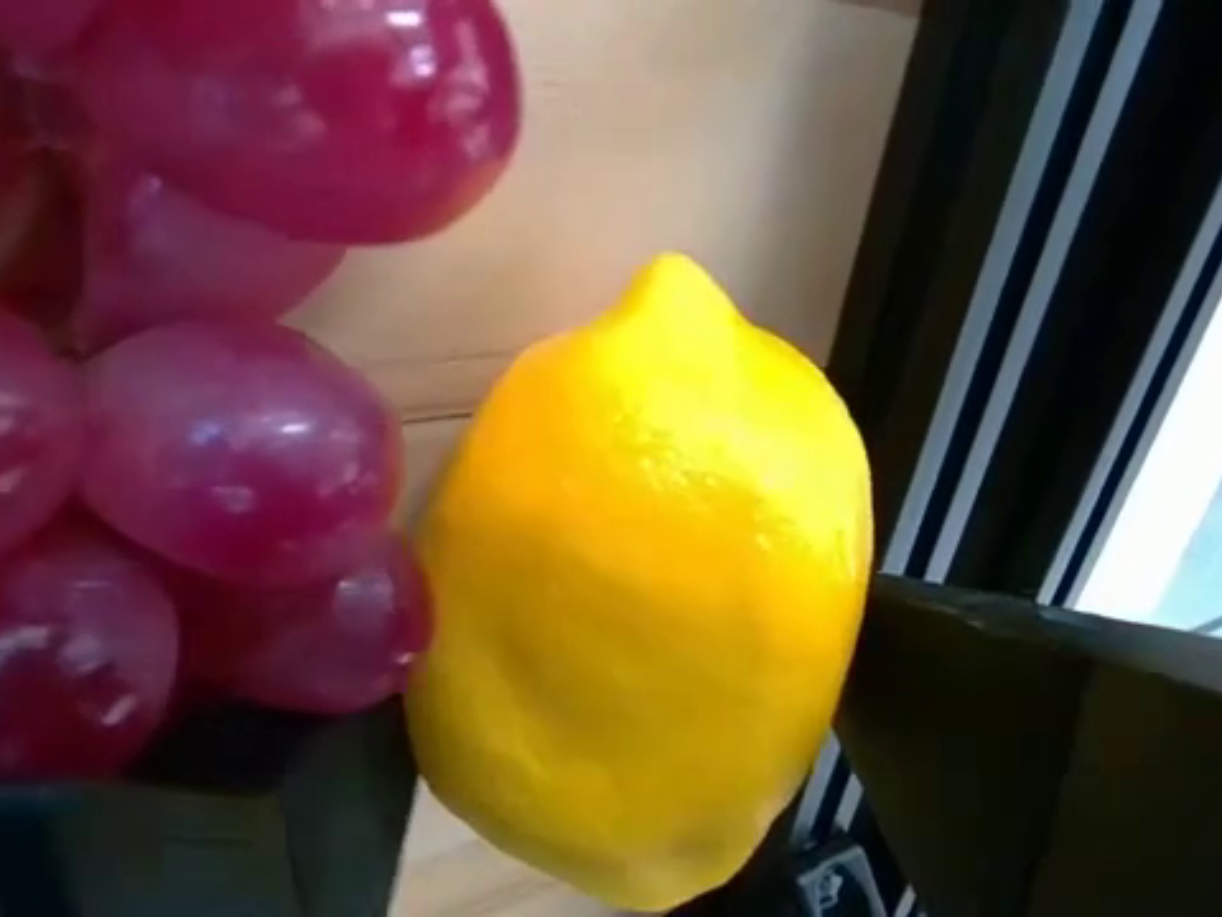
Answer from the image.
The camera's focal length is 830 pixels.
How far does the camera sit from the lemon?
7.5 cm.
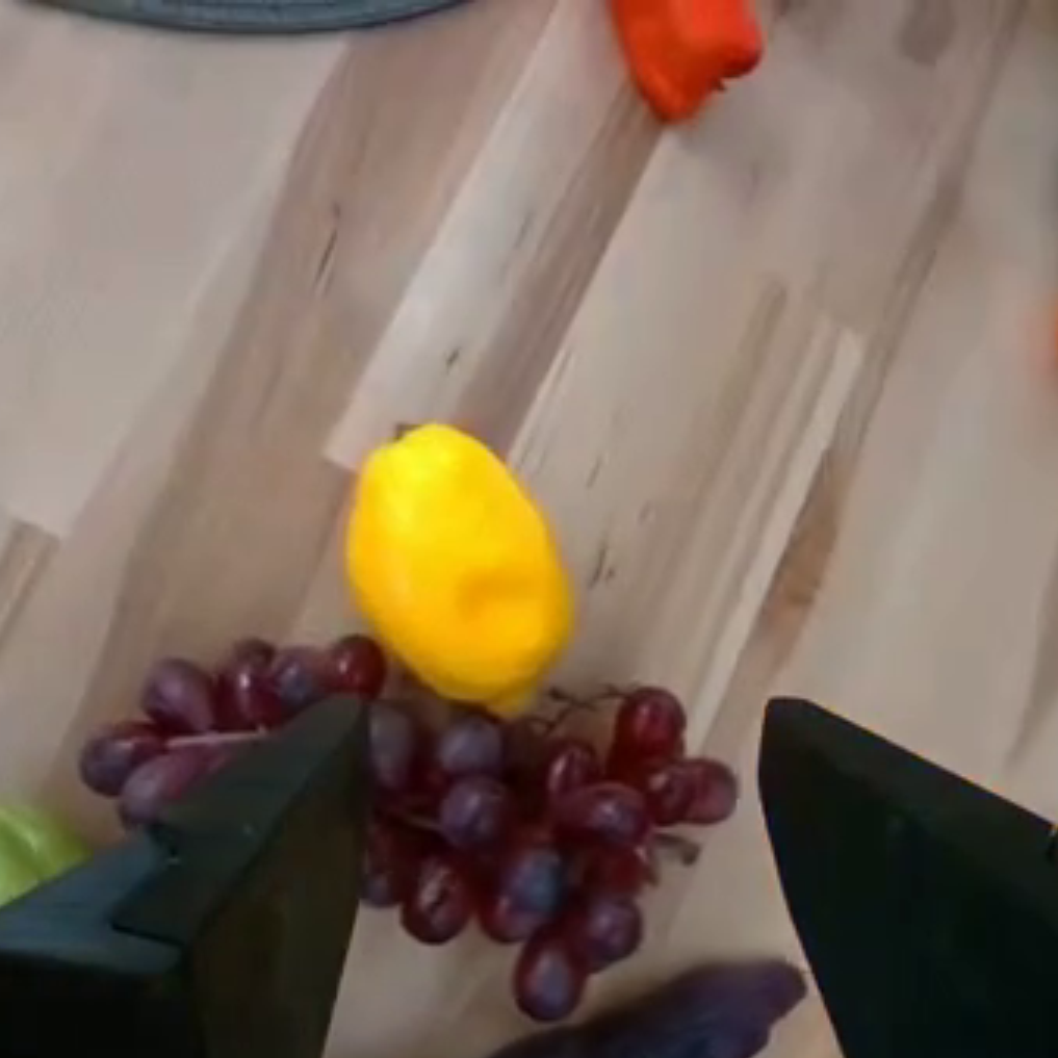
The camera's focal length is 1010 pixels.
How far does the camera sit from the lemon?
22.3 cm.
